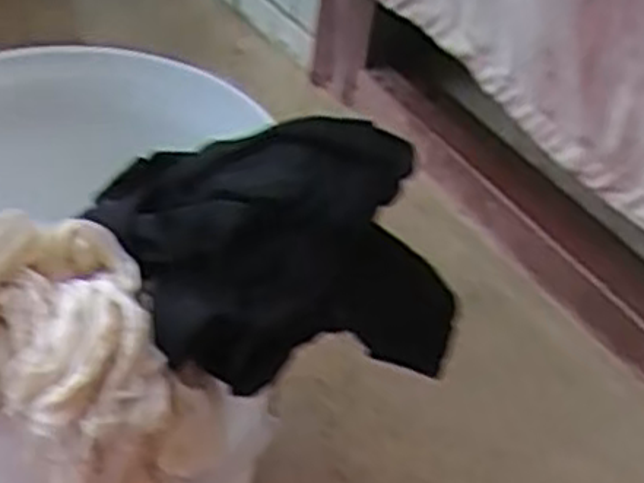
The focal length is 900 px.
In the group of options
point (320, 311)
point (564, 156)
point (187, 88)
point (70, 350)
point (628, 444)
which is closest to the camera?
point (70, 350)

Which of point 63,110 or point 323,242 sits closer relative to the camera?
point 323,242

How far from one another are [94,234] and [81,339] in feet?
0.169

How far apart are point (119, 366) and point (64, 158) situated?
1.173 feet

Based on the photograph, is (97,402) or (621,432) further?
(621,432)

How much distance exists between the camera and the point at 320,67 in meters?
1.024

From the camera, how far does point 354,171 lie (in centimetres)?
38.2

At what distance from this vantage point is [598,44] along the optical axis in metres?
0.703

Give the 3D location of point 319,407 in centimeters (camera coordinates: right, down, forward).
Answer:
(-0.2, 12.9, 69.5)

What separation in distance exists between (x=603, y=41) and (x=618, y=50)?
1.3 cm

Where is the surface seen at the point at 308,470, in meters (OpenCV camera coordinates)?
(-0.010, 0.167, 0.654)

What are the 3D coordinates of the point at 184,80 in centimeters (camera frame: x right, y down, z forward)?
(-8.8, -10.3, 57.2)

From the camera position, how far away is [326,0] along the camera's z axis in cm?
100.4

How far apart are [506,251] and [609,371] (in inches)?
7.40

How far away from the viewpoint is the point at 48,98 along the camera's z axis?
60.5 cm

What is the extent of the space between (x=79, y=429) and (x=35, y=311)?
5.0cm

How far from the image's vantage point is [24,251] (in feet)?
1.204

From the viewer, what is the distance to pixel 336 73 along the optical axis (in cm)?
104.7

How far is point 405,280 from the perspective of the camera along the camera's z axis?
399mm

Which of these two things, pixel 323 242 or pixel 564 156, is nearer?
pixel 323 242

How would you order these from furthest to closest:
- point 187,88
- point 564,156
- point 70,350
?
point 564,156 > point 187,88 > point 70,350

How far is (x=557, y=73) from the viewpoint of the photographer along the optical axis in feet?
2.416

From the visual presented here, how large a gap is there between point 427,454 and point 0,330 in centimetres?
41.7
